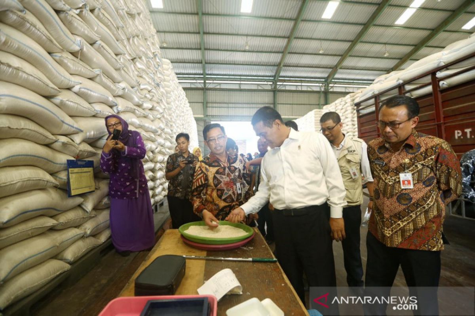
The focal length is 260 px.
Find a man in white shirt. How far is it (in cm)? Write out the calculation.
Location: (299, 200)
Opposite edges: (274, 109), (317, 285)
Span in pixels = √((317 - 274)² + (285 - 109)²) = 181 px
Real span ≈ 124.2 cm
Depth = focal length · real span / span in pixels = 260 · 124.2 / 181 = 178.4 cm
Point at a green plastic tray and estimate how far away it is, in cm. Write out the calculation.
Location: (215, 239)
Opposite edges: (180, 233), (251, 233)
Span in pixels = 251 - 180 = 71 px
Real span ≈ 39.9 cm
Depth = focal length · real span / span in pixels = 260 · 39.9 / 71 = 146.1 cm
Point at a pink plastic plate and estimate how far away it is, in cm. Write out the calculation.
Location: (218, 246)
Opposite edges: (185, 243), (253, 237)
Span in pixels = √((253 - 185)² + (243 - 237)²) = 68 px
Real span ≈ 37.0 cm
Depth = focal length · real span / span in pixels = 260 · 37.0 / 68 = 141.5 cm
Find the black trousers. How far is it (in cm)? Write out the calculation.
Location: (304, 247)
Opposite edges: (297, 209), (304, 304)
Span in pixels = √((304 - 297)² + (304 - 209)²) = 95 px
Real span ≈ 63.7 cm
Depth = focal length · real span / span in pixels = 260 · 63.7 / 95 = 174.3 cm
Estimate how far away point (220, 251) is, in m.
1.44
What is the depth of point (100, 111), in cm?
234.5
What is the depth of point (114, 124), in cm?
235.7
